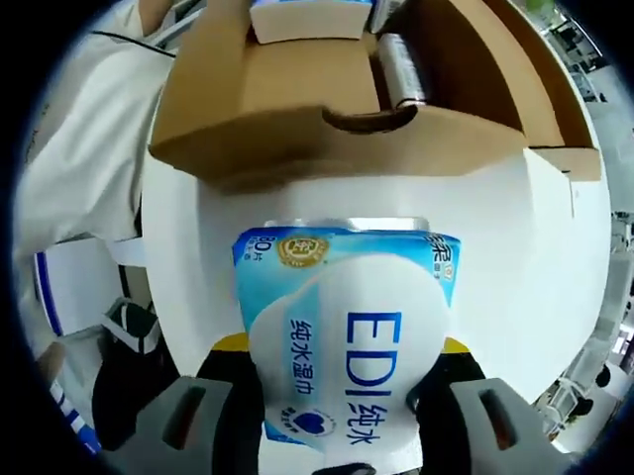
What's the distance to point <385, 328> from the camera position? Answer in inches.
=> Around 2.4 in.
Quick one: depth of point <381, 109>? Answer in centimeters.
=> Around 13.4 cm.
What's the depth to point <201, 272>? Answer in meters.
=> Around 0.143 m.
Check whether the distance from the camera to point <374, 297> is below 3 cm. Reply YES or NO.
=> NO.
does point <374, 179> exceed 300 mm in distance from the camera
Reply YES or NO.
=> NO.
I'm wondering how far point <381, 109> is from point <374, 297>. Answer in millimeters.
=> Around 140 mm.
